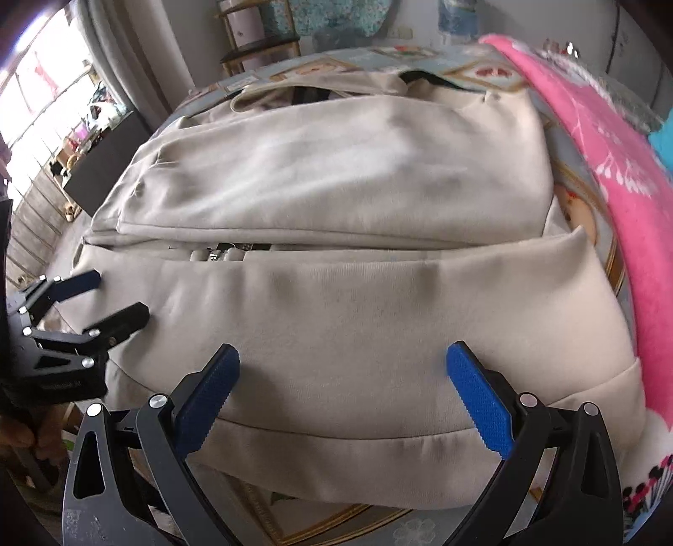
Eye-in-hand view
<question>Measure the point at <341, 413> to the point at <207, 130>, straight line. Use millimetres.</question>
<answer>291 millimetres</answer>
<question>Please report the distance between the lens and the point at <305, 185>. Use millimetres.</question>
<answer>150 millimetres</answer>
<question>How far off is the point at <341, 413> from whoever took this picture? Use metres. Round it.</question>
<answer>0.10 metres</answer>
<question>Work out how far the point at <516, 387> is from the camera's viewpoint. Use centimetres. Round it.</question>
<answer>10 centimetres</answer>
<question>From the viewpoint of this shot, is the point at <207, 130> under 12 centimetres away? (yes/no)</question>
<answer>no</answer>
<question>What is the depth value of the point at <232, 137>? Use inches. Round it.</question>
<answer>9 inches</answer>
